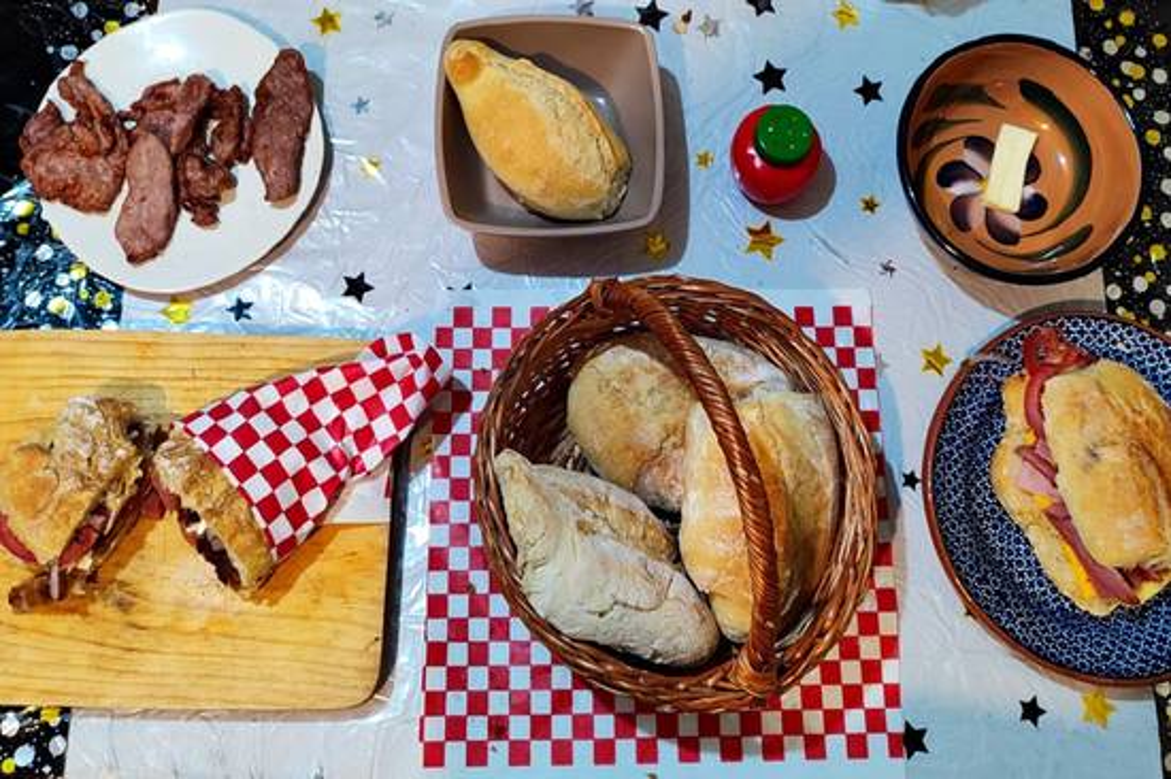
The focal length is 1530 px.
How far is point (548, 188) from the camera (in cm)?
97.9
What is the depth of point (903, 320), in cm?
103.9
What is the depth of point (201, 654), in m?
0.953
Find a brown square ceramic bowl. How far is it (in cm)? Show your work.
Location: (599, 79)
Edges: (446, 211), (652, 41)
Size in the image = sqrt((652 - 446)^2 + (211 - 41)^2) = 267 px
Real size: about 17.9 cm
Depth = focal length * real size / size in the image = 1530 * 17.9 / 267 = 102.6 cm
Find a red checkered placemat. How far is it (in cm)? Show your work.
Location: (543, 692)
Edges: (429, 565), (897, 680)
Size in the image = sqrt((897 - 429)^2 + (680 - 565)^2) = 482 px
Real size: about 30.4 cm
Depth = focal length * real size / size in the image = 1530 * 30.4 / 482 = 96.5 cm
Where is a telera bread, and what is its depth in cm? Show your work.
Location: (790, 503)
Edges: (727, 637), (788, 392)
Size in the image = sqrt((788 - 727)^2 + (637 - 392)^2) = 252 px
Real size: about 14.8 cm
Depth = focal length * real size / size in the image = 1530 * 14.8 / 252 = 89.9 cm
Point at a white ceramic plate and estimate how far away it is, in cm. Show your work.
Location: (243, 203)
Edges: (186, 290), (188, 11)
Size in the image = sqrt((188 - 186)^2 + (290 - 11)^2) = 279 px
Real size: about 19.0 cm
Depth = focal length * real size / size in the image = 1530 * 19.0 / 279 = 104.2 cm
